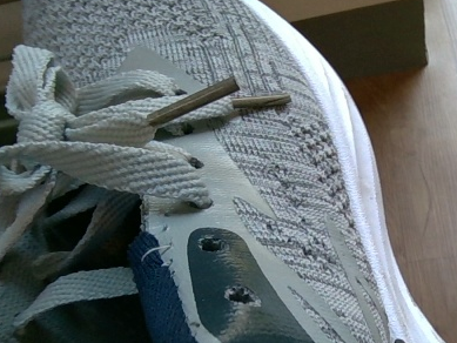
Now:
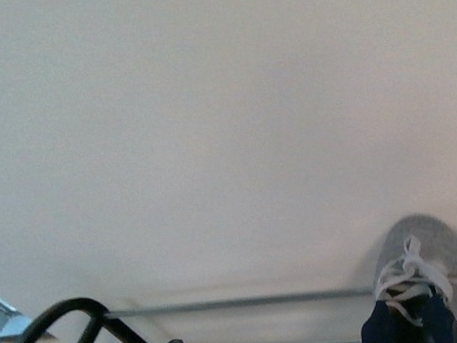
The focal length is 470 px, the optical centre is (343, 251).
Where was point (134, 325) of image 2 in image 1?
out of view
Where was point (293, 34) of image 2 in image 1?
out of view
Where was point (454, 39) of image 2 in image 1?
out of view
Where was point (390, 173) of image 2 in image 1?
out of view
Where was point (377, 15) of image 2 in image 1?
out of view
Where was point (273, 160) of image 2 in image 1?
out of view
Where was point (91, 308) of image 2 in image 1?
out of view
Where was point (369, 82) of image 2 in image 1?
out of view
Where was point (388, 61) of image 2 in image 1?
out of view
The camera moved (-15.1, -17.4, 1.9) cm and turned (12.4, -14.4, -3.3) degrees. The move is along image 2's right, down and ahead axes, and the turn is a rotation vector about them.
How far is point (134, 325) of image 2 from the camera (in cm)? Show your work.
Match in image 1: out of view, so can't triangulate
Depth ~ 63.0 cm
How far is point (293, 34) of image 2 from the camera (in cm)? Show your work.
Match in image 1: out of view, so can't triangulate
Depth ~ 31.7 cm
